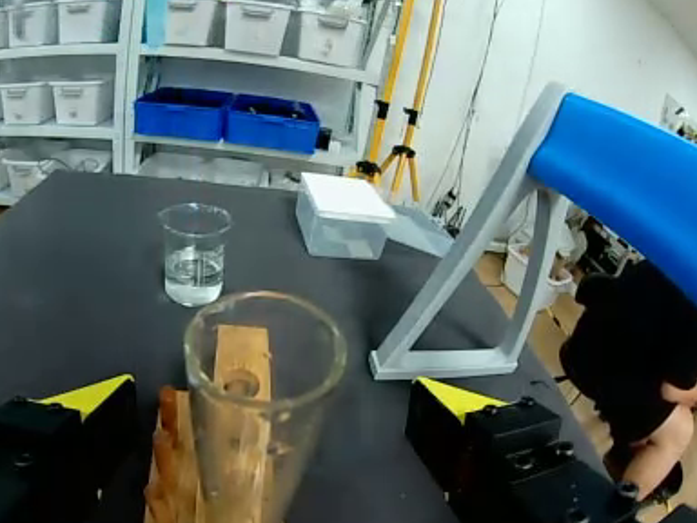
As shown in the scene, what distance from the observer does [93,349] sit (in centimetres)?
26.0

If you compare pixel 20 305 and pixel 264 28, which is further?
pixel 264 28

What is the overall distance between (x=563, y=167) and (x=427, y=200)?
246.5 cm

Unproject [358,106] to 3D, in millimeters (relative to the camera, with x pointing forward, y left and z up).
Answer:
(2080, -81, 886)

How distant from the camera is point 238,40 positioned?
1357 mm

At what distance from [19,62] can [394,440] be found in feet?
8.601

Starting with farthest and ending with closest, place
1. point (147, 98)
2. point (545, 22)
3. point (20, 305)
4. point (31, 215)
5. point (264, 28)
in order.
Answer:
point (545, 22)
point (147, 98)
point (264, 28)
point (31, 215)
point (20, 305)

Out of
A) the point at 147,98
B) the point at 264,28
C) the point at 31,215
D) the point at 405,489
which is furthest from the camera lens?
the point at 147,98

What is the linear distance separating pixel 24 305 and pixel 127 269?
0.404ft

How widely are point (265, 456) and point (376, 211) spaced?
43.4 centimetres

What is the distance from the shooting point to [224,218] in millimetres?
342

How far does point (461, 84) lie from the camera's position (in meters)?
2.226

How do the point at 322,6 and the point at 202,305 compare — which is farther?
the point at 322,6

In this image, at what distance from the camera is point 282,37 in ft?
4.500

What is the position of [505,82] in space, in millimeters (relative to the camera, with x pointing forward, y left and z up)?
(2294, -1140, 1198)

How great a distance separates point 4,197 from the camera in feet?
4.760

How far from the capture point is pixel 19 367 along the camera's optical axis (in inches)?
8.34

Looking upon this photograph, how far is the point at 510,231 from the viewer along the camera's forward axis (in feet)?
9.223

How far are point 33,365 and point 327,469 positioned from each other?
244 millimetres

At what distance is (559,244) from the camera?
2.407 m

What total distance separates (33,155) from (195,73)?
3.504 feet

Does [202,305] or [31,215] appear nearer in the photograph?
[202,305]

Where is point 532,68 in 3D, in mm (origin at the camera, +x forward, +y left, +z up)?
(2275, -1391, 1336)
